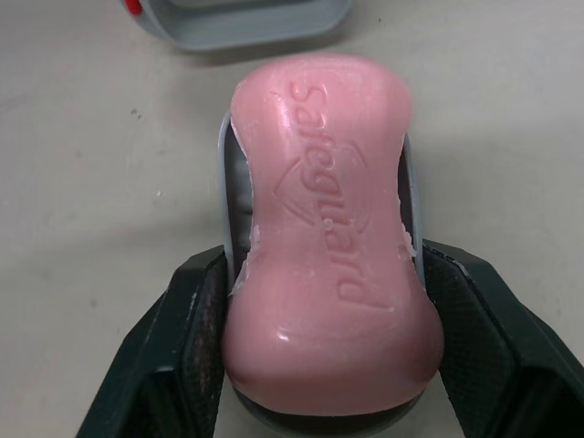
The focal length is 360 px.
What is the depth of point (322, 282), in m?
0.073
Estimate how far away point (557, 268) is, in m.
0.102
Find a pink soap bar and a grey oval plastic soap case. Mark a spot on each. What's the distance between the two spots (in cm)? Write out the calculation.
Pink soap bar: pixel (333, 328), depth ~ 6.9 cm
Grey oval plastic soap case: pixel (232, 25), depth ~ 12.7 cm
Difference across the image ~ 9.6 cm
Depth difference = 12.7 - 6.9 = 5.8 cm
Total distance = sqrt(difference across the image**2 + depth difference**2) = sqrt(9.6**2 + 5.8**2) = 11.2 cm
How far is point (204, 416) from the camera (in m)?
0.069
